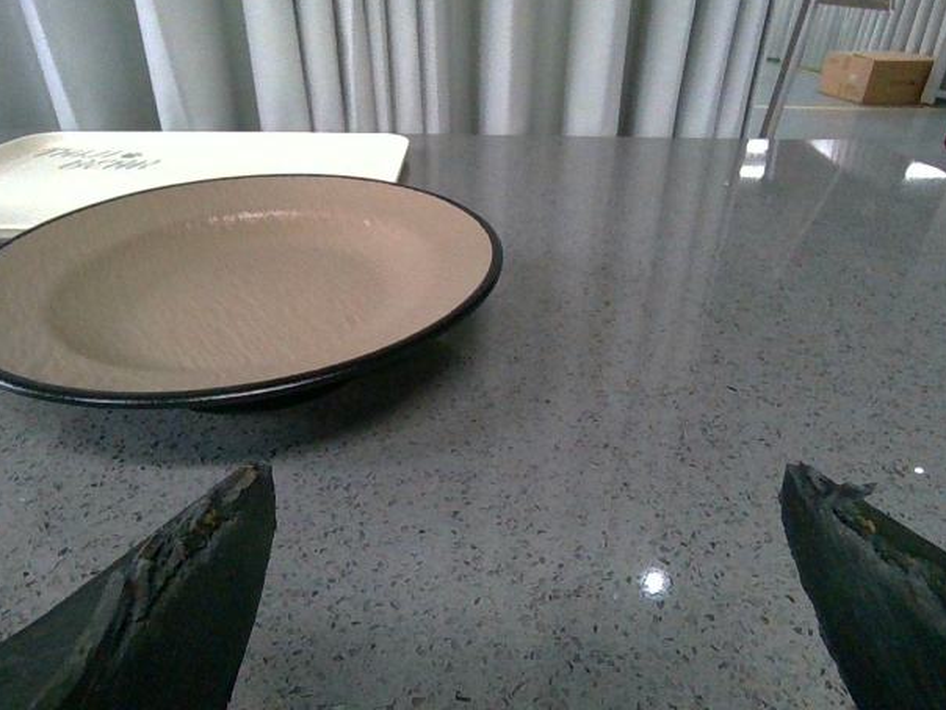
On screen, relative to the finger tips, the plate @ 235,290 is higher.
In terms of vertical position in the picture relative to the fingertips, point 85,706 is further down.
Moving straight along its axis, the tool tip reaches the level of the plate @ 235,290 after 20.1 cm.
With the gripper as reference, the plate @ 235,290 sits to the left.
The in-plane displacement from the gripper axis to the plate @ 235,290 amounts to 12.1 cm left and 6.2 cm down.
